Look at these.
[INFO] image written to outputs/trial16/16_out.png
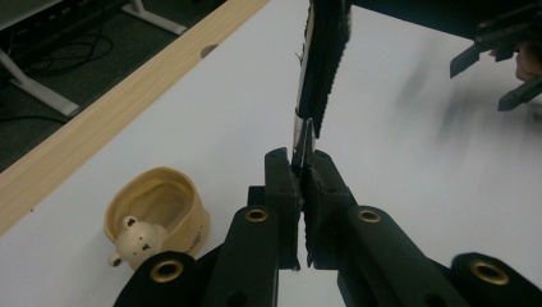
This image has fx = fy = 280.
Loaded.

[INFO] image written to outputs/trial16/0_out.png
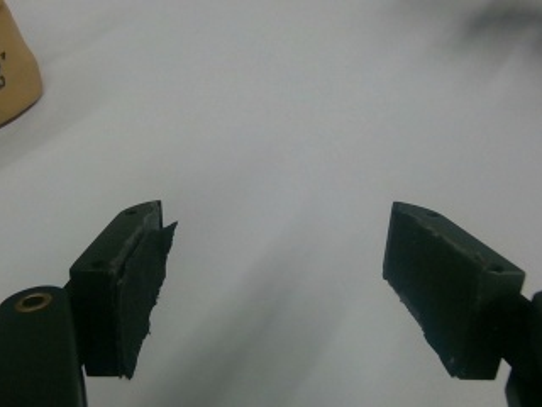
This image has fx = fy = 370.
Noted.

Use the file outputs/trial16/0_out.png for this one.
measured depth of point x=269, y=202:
8.1 in.
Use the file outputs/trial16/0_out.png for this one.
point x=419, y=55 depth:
12.1 in.
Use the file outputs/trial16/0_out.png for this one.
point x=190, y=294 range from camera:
6.7 in.
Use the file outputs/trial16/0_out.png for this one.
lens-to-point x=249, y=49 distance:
10.9 in.
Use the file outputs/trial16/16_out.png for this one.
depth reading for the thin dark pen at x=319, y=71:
2.8 in.
